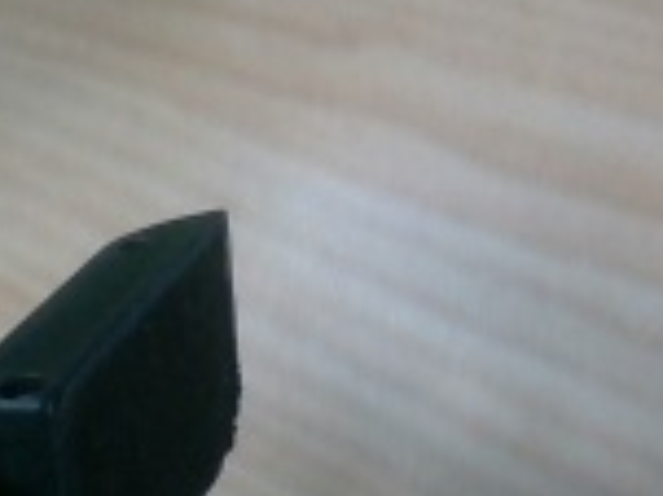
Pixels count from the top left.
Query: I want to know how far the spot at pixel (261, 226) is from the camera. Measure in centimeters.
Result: It's 16.5 cm away.
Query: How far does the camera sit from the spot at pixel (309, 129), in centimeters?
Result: Estimated at 17.5 cm.
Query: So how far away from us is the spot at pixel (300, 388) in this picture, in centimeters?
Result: Somewhere near 14.6 cm.
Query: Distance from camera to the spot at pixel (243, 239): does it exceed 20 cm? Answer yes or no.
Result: no
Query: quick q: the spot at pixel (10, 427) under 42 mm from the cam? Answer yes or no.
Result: no
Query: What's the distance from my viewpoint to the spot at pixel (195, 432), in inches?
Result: 3.6 in.
